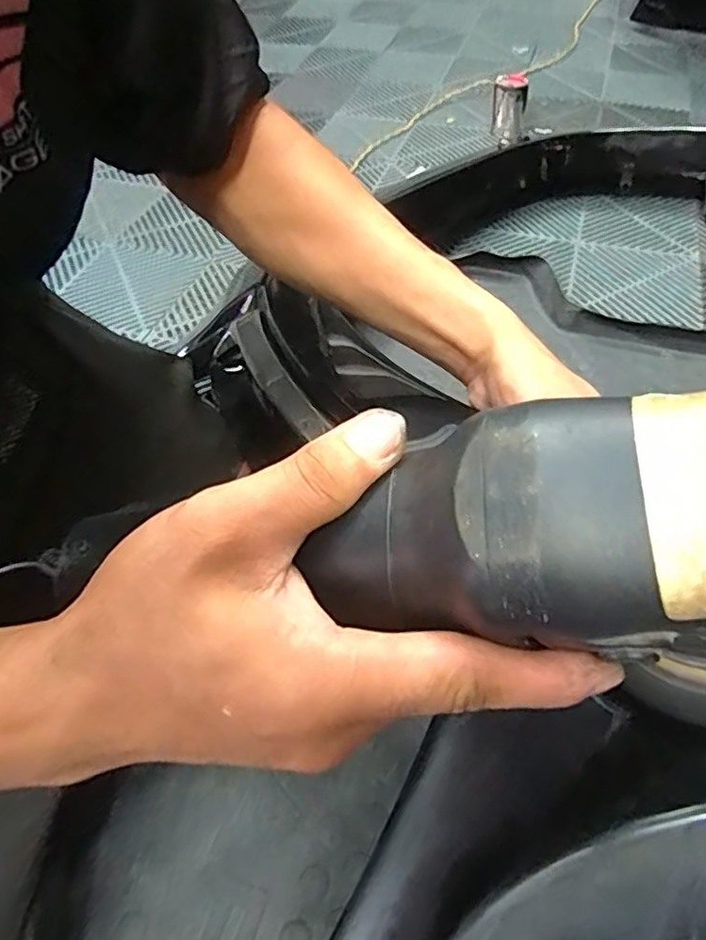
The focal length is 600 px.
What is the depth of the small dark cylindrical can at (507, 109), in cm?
125.3
